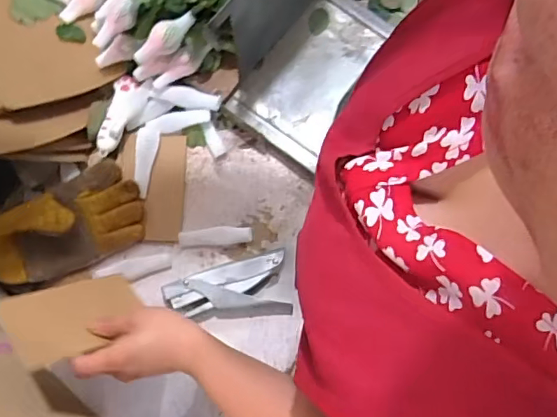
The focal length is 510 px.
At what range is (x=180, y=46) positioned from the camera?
2.073 feet

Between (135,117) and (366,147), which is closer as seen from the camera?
(366,147)

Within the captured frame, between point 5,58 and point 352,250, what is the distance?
515 millimetres

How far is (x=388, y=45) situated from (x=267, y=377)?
297 mm

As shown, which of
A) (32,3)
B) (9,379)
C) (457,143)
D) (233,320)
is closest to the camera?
(457,143)

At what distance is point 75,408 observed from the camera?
0.55m

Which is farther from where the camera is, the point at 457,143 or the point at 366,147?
the point at 366,147

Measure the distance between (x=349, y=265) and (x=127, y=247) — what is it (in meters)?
0.39

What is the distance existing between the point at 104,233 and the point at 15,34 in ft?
0.90

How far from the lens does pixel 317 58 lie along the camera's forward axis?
67.3 centimetres

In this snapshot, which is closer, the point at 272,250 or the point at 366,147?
the point at 366,147

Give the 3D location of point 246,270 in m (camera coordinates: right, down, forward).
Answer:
(-0.039, 0.074, 0.607)

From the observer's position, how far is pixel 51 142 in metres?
0.59

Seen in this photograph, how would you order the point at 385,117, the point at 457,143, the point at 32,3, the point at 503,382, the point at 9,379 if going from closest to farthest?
the point at 503,382 < the point at 457,143 < the point at 385,117 < the point at 9,379 < the point at 32,3

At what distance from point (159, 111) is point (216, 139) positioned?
8.1 centimetres

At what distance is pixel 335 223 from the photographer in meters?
0.32

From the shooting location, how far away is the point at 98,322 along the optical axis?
48.8 centimetres

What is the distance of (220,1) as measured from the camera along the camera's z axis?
61.8 cm

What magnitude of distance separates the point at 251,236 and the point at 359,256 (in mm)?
338

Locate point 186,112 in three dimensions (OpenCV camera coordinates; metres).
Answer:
(-0.116, -0.120, 0.653)

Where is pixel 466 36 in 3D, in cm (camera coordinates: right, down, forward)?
(9.4, -8.6, 26.6)

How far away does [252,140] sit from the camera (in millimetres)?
670

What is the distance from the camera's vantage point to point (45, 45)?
659mm
